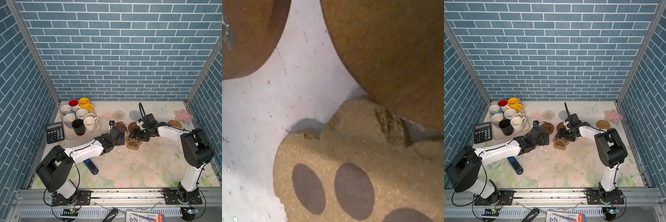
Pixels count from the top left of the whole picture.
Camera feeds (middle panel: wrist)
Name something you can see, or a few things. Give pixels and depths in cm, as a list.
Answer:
- paw coaster (371, 204): 11.6 cm

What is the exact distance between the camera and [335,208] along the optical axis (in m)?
0.127

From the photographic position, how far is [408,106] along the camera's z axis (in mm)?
93

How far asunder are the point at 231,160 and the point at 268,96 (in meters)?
0.059

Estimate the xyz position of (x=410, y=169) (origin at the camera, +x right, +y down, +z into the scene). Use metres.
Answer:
(0.030, 0.021, 0.102)

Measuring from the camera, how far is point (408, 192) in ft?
0.342

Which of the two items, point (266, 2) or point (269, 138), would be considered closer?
point (266, 2)

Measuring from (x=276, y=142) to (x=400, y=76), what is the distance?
0.276 ft

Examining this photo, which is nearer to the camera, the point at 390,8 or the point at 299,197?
the point at 390,8

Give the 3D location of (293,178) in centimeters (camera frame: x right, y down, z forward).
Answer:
(-2.1, 3.3, 13.8)

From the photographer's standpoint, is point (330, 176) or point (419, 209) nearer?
point (419, 209)

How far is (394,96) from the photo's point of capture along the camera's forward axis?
9.5 centimetres

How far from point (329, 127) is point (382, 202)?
0.038m

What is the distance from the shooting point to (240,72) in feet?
0.467

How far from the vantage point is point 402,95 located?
0.093 metres

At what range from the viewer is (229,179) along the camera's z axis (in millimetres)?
181

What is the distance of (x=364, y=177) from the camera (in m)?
0.115

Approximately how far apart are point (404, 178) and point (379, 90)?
0.034 meters
